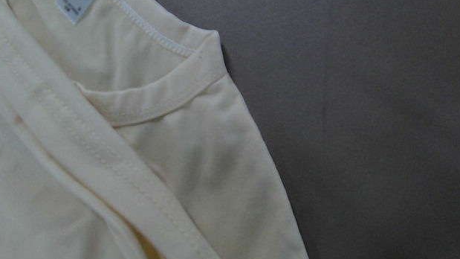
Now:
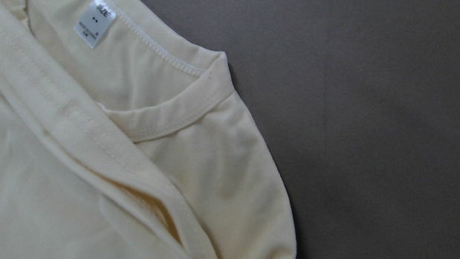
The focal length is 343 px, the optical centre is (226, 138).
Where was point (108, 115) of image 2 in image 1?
[87, 97]
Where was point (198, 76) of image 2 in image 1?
[187, 56]
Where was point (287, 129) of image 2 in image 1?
[283, 116]
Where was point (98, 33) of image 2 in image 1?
[81, 8]
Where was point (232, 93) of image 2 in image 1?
[224, 75]
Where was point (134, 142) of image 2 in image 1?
[115, 127]
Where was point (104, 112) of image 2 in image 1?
[83, 93]
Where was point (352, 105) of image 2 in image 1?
[354, 91]
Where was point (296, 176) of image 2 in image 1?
[291, 167]
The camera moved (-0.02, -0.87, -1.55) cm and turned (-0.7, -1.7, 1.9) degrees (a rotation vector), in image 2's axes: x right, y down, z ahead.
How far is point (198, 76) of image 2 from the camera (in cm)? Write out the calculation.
Match in image 1: (187, 56)
Lens distortion: small
With the camera's turn undone = (187, 56) rotated by (0.7, 1.7, -1.9) degrees = (194, 53)
Disparity in y = 53 - 76 = -23 px
Pixels from centre = 53 - 138 = -85 px
Depth = (focal length * move down - pixels from centre * move ahead) / disparity = (343 * (-0.87) - (-85) * (-1.55)) / (-23) = (-298.41 - 131.75) / (-23) = -430.16 / (-23) = 18.7 cm
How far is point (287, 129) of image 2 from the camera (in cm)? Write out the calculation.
Match in image 1: (283, 116)
Lens distortion: small
With the camera's turn undone = (283, 116) rotated by (0.7, 1.7, -1.9) degrees = (293, 110)
Disparity in y = 110 - 129 = -19 px
Pixels from centre = 110 - 138 = -28 px
Depth = (focal length * move down - pixels from centre * move ahead) / disparity = (343 * (-0.87) - (-28) * (-1.55)) / (-19) = (-298.41 - 43.4) / (-19) = -341.81 / (-19) = 18.0 cm
